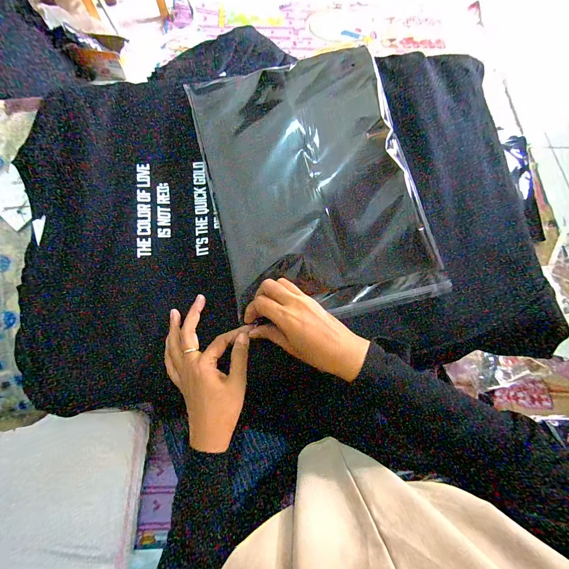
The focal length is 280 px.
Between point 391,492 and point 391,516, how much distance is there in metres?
0.026

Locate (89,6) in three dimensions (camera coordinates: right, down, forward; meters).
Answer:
(-0.627, -0.893, 0.902)

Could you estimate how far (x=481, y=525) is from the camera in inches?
8.21

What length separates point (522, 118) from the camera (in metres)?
0.873

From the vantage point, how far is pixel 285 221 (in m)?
0.373

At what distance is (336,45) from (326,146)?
35.42 inches

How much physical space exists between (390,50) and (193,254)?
1093 mm

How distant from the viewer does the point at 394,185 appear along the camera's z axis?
0.378m

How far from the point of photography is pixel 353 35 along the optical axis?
100.0 centimetres

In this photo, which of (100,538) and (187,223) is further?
(100,538)

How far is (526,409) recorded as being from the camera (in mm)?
624

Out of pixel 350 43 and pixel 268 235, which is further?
pixel 350 43

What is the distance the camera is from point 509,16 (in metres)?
0.956

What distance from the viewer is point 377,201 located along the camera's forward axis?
0.382 metres

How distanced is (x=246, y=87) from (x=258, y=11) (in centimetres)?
91.5

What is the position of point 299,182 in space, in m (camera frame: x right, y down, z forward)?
(0.019, -0.133, 0.368)

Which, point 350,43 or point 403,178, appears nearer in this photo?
point 403,178

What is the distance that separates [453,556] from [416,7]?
1.525m

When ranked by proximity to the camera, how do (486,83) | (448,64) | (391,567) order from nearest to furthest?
(391,567) < (448,64) < (486,83)

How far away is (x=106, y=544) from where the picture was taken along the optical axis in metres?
0.480

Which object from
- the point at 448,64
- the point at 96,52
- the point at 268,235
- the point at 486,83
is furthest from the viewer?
the point at 486,83

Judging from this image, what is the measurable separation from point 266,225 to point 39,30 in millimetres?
903

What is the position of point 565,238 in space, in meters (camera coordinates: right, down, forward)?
(0.751, -0.123, 0.765)
